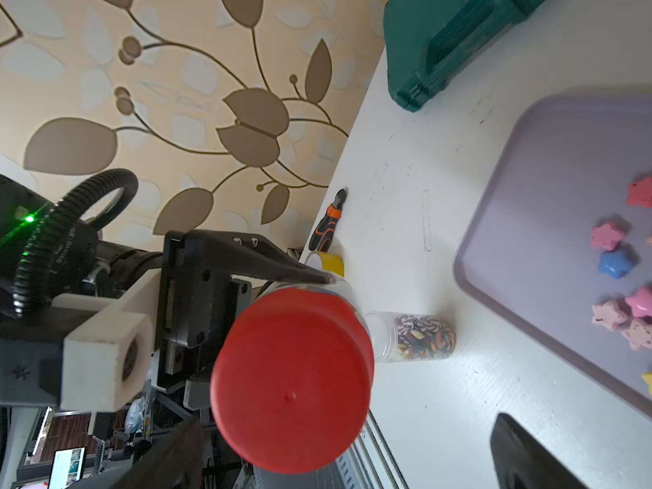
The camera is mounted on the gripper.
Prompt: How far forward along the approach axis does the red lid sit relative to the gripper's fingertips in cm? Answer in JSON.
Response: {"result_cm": 2.5}

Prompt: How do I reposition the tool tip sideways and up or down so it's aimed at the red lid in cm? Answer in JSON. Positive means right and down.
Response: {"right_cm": -1.8, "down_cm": -0.4}

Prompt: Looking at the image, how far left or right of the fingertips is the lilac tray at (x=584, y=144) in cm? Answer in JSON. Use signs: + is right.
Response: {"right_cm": 23.2}

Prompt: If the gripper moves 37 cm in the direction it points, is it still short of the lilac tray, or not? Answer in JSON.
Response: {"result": false}

